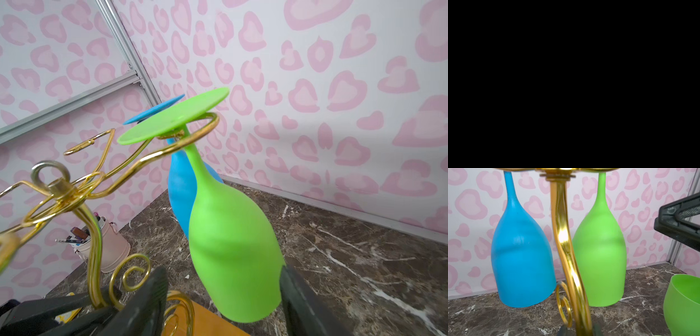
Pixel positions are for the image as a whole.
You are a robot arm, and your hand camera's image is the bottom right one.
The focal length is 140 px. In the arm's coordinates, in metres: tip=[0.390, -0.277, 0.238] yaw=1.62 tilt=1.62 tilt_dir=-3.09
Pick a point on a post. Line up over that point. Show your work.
Post: at (562, 234)
Spot straight below the gripper: (577, 333)
Error right in the image ≈ -0.012 m
Error up in the image ≈ 0.016 m
Image right, in the arm's axes = (cos(yaw), sin(yaw)) = (cos(1.62), sin(1.62)) = (-0.049, 0.999)
Image up, in the arm's axes = (-sin(yaw), cos(yaw)) = (-0.999, -0.049)
Move = error right · image right + error up · image up = -0.012 · (-0.049, 0.999) + 0.016 · (-0.999, -0.049) = (-0.015, -0.013) m
Target = tip + move = (0.390, -0.277) + (-0.015, -0.013) = (0.375, -0.290) m
Distance to move = √((-0.015)² + (-0.013)²) = 0.01985 m
Lined up before the move (within 0.02 m)? 0.01985 < 0.02, so yes
